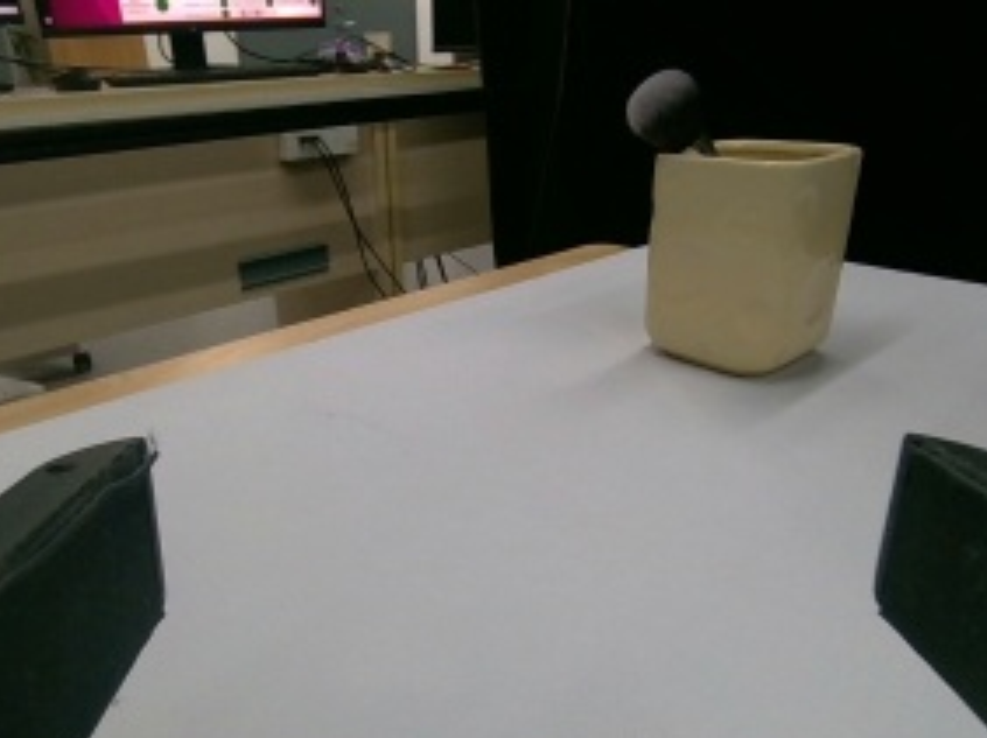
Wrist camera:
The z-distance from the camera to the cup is 36.1 cm.
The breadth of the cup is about 9.7 cm.
